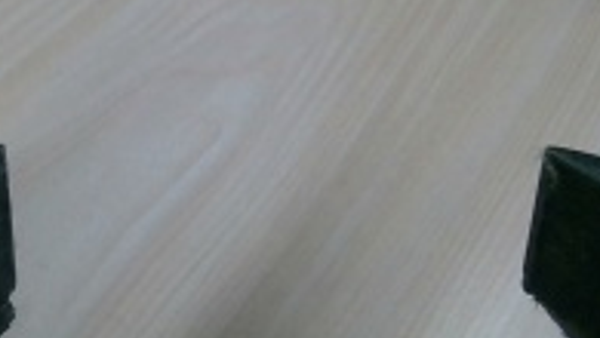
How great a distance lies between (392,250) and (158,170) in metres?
0.067

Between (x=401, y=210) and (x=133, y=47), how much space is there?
3.64 inches

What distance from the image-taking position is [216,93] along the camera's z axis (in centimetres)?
19.6

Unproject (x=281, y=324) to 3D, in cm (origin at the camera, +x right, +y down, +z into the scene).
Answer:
(-0.5, 3.9, 16.9)

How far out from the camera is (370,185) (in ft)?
0.630

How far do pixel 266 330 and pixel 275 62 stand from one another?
0.269 feet

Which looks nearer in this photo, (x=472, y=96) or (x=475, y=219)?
(x=475, y=219)

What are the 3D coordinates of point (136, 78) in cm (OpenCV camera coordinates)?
(-4.9, -2.7, 19.4)

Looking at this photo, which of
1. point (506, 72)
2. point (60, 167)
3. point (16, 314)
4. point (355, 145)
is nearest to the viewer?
point (16, 314)

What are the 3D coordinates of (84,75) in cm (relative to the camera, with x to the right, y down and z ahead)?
(-6.4, -2.8, 19.1)

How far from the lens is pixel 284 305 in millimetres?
171

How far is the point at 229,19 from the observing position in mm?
211

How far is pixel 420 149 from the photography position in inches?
7.90

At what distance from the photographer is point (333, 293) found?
175mm

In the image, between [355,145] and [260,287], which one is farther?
[355,145]

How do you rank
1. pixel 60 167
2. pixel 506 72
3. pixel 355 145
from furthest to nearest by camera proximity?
pixel 506 72
pixel 355 145
pixel 60 167

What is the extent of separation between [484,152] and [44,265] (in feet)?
0.422

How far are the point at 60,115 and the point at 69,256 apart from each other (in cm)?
4.3

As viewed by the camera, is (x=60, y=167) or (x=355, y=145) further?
(x=355, y=145)

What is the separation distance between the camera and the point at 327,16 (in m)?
0.218

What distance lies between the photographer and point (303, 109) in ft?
0.656

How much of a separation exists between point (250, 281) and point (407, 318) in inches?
1.61

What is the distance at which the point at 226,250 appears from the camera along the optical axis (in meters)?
0.174
